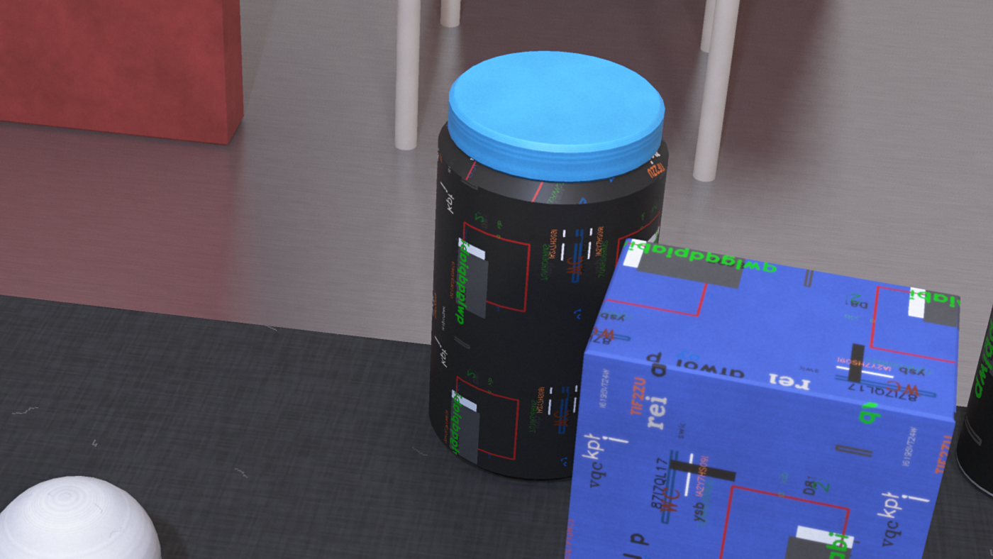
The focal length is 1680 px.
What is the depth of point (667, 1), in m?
2.570
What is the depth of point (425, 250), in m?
1.935
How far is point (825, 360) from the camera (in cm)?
43.1
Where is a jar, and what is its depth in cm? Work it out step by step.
Location: (533, 246)
Endpoints: (514, 478), (564, 51)
Size in pixels = sqrt((564 - 514)^2 + (478 - 51)^2) = 430 px
Real size ≈ 16.0 cm
Distance = focal length * real size / size in pixels = 1680 * 16.0 / 430 = 62.5 cm
